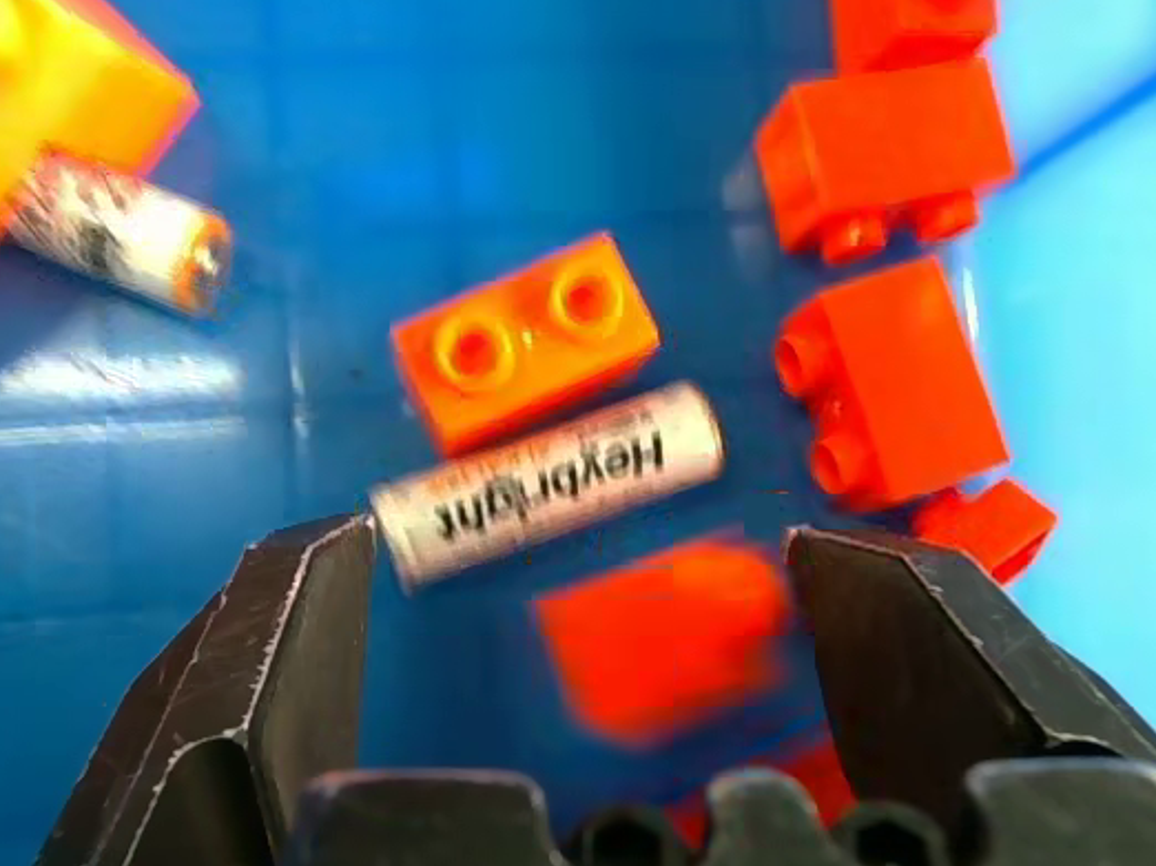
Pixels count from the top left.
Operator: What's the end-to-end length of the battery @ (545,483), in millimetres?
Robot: 47
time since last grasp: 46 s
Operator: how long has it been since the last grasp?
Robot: it's been 46 seconds since the last grasp.
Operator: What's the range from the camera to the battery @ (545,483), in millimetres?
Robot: 113
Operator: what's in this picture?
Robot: a dark two-jawed gripper is reaching over a shiny blue surface scattered with red, orange and yellow toy bricks and a couple of cylindrical batteries.
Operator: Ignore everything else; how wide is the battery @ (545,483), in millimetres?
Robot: 14
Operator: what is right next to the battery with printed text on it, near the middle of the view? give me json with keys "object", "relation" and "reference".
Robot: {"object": "orange toy brick with two studs", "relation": "next to", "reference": "battery with printed text"}
